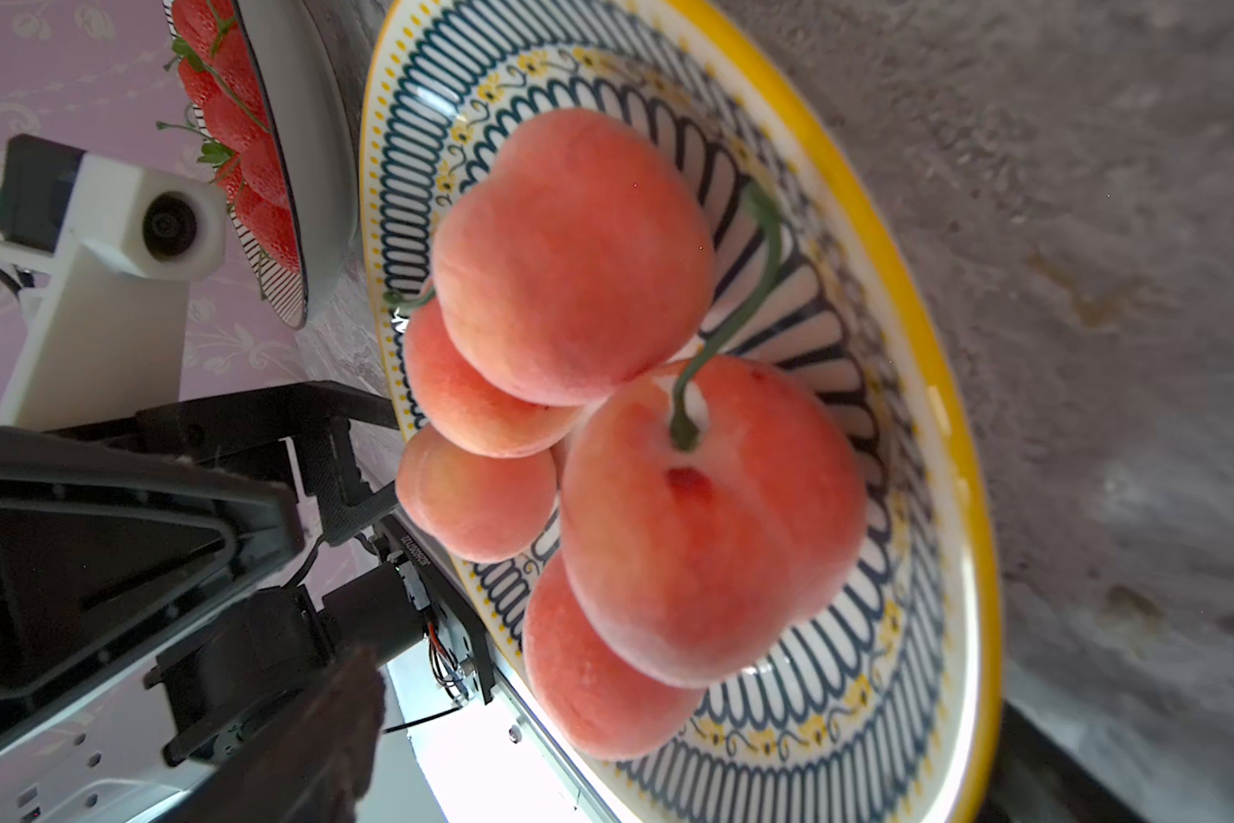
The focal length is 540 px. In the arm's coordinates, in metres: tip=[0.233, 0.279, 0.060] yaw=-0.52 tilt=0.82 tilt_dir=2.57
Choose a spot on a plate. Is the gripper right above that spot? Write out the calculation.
Plate: at (829, 759)
Going straight down, the gripper lands at: (803, 539)
Offset right in the picture ~ 0.025 m
Offset up in the picture ~ -0.016 m
Picture right, in the arm's axes = (cos(yaw), sin(yaw)) = (cos(-0.52), sin(-0.52)) = (0.868, -0.497)
Picture up, in the arm's axes = (-sin(yaw), cos(yaw)) = (0.497, 0.868)
Move = offset right * picture right + offset up * picture up = 0.025 * (0.868, -0.497) + (-0.016) * (0.497, 0.868) = (0.014, -0.026) m
Target = tip + move = (0.233, 0.279) + (0.014, -0.026) = (0.247, 0.253) m
Length of the move = sqrt(0.014**2 + (-0.026)**2) = 0.030 m
Lined up (within 0.02 m)? 0.030 >= 0.02, so no
